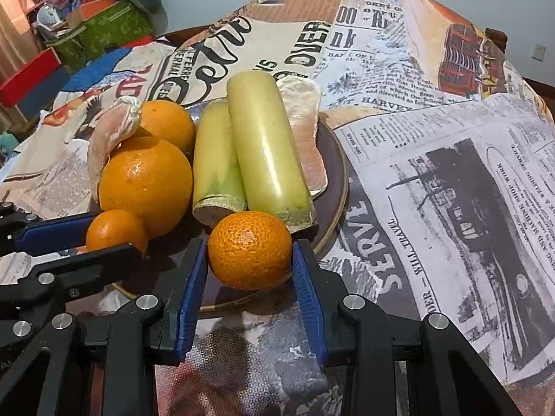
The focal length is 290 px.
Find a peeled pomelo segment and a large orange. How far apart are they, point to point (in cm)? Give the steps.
Peeled pomelo segment: at (302, 94), depth ≈ 21.5 cm
Large orange: at (251, 243), depth ≈ 10.9 cm
Difference in the image plane ≈ 10.0 cm
Depth difference = 21.5 − 10.9 = 10.6 cm
Distance = √(difference in the image plane² + depth difference²) = √(10.0² + 10.6²) = 14.6 cm
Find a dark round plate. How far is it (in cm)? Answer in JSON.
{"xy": [166, 251], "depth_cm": 17.9}
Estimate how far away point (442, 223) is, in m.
0.146
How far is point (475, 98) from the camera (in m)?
0.222
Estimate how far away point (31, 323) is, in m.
0.067
